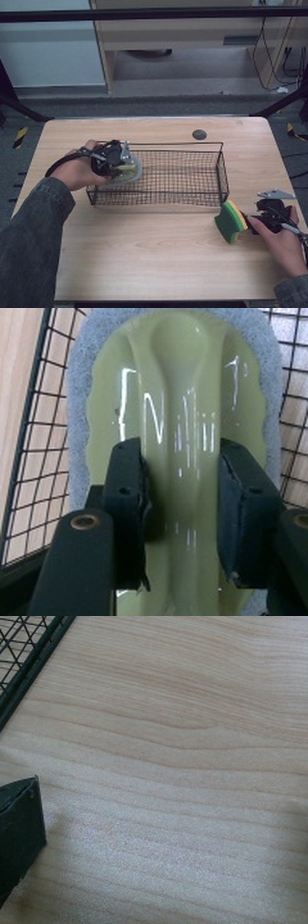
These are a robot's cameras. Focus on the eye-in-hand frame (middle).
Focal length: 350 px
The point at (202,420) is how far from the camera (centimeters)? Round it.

about 9 centimeters

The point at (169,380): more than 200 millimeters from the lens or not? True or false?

false

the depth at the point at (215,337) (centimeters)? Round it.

about 9 centimeters

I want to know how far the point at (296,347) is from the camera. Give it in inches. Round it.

about 7 inches

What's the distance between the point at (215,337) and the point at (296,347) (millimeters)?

about 99 millimeters

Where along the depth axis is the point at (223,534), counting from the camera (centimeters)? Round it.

about 9 centimeters

